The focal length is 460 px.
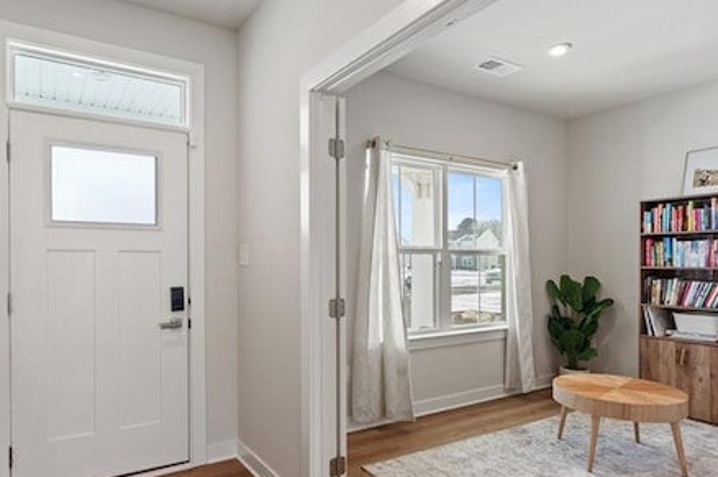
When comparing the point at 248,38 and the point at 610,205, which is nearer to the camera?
the point at 248,38

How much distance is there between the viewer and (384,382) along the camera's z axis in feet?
11.8

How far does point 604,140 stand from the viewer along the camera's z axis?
486 centimetres

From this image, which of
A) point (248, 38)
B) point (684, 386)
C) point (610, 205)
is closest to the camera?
point (248, 38)

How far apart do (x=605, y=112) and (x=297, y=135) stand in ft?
12.4

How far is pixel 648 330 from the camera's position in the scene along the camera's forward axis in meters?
4.30

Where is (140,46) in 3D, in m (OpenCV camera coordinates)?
(-1.35, -1.17, 2.75)

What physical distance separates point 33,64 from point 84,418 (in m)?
2.03

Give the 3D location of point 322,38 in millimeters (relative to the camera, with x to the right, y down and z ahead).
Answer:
(-185, -953, 2221)

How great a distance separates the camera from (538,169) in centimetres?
488

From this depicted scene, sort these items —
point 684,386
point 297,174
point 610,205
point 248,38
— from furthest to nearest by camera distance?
point 610,205
point 684,386
point 248,38
point 297,174

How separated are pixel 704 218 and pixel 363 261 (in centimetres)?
283

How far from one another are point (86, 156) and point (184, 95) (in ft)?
2.39

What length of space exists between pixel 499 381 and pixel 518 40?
2960 millimetres

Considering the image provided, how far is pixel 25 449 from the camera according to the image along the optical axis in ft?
7.57

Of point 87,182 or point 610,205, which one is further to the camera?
point 610,205

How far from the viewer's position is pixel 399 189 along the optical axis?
3.94 metres

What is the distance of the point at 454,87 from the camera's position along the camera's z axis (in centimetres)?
414

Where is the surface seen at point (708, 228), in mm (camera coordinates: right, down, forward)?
(2802, -70, 3936)

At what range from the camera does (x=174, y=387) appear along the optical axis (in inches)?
109

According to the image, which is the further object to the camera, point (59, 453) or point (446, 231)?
point (446, 231)

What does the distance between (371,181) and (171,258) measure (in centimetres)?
162

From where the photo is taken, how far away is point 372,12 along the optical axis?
1903mm
